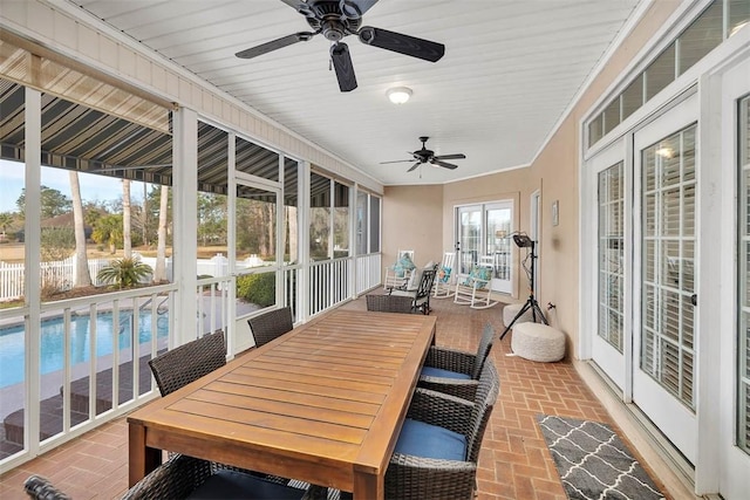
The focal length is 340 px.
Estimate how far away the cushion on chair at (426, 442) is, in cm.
153.8
